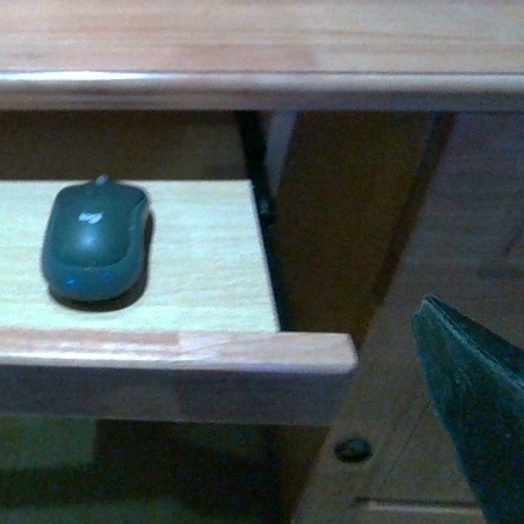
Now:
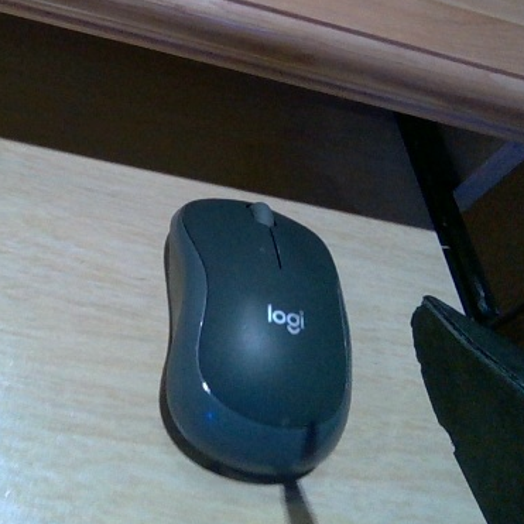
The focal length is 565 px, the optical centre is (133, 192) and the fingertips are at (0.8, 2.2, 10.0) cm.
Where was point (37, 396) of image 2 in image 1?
out of view
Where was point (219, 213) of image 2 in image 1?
[77, 187]
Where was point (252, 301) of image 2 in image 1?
[76, 216]
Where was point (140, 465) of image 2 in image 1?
[33, 311]
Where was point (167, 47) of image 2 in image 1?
[30, 105]
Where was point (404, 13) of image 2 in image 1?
[163, 55]
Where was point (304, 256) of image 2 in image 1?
[112, 191]
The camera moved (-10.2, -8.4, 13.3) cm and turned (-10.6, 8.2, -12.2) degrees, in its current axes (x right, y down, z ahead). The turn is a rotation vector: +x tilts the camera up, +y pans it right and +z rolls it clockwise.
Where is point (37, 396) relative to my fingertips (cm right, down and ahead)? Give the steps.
Match in image 1: out of view, so can't triangulate
Estimated depth ~ 16.0 cm
Right of the camera = (x - centre x) * depth / focal length = (37 - 133) * 16.0 / 565 = -2.7 cm
Down from the camera = (y - centre y) * depth / focal length = (396 - 192) * 16.0 / 565 = 5.8 cm
Offset = (right, down, depth) - fingertips = (-2.7, 5.8, 16.0) - (0.8, 2.2, 10.0) = (-3.5, 3.6, 6.0) cm
Between the fingers? no
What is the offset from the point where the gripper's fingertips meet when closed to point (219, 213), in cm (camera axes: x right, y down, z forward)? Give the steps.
Match in image 1: (77, 187)
Lens distortion: small
With the camera's turn undone = (77, 187) rotated by (10.6, -8.2, 12.2) degrees = (6, 59)
Disparity in x = 6 - 219 = -213 px
Pixels from centre = 6 - 133 = -127 px
Depth = (focal length * move right - pixels from centre * move ahead) / disparity = (565 * (-10.2) - (-127) * 13.3) / (-213) = (-5763 - (-1689.1)) / (-213) = -4073.9 / (-213) = 19.1 cm
Right of the camera = (x - centre x) * depth / focal length = (219 - 133) * 19.1 / 565 = 2.9 cm
Down from the camera = (y - centre y) * depth / focal length = (213 - 192) * 19.1 / 565 = 0.7 cm
Offset = (right, down, depth) - fingertips = (2.9, 0.7, 19.1) - (0.8, 2.2, 10.0) = (2.1, -1.5, 9.1) cm
Between the fingers? no
